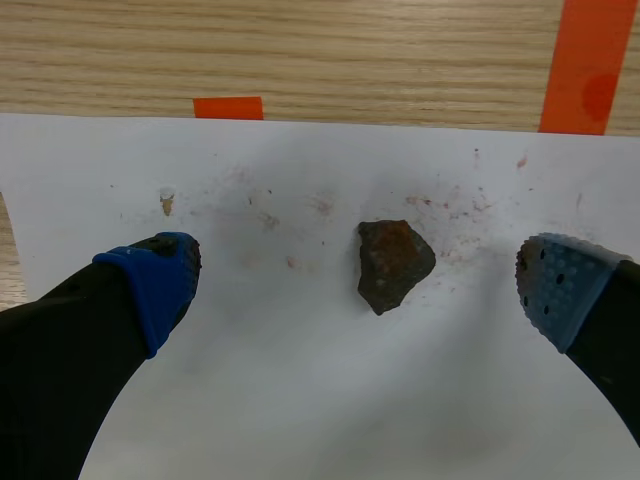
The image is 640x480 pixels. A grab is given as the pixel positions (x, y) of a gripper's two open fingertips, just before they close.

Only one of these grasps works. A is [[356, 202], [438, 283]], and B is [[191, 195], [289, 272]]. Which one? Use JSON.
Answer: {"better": "A", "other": "misses"}

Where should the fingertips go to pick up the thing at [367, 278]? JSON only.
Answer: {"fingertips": [[315, 209], [454, 303]]}

